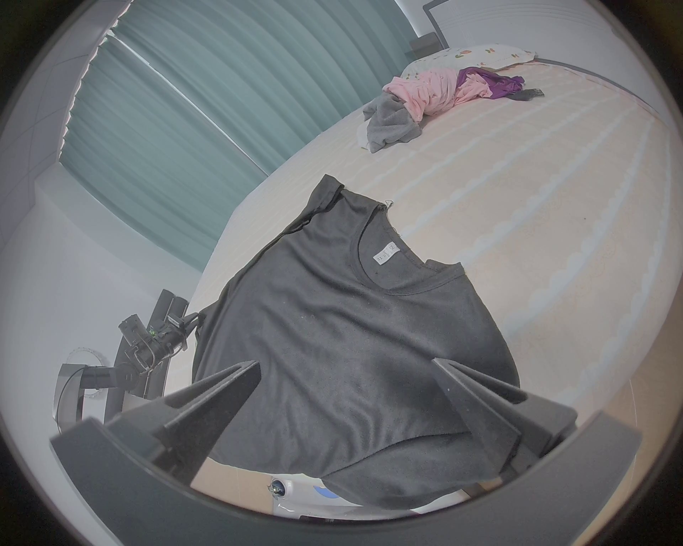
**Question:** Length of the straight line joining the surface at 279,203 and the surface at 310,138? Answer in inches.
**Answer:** approximately 42.6in

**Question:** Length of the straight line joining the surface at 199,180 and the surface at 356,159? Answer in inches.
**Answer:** approximately 68.7in

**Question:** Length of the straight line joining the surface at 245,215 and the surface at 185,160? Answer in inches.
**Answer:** approximately 45.4in

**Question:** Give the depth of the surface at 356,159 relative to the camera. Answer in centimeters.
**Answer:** approximately 42.3cm

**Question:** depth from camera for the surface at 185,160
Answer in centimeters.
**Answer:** approximately 116.4cm

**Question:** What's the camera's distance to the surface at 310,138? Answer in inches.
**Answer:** approximately 50.1in

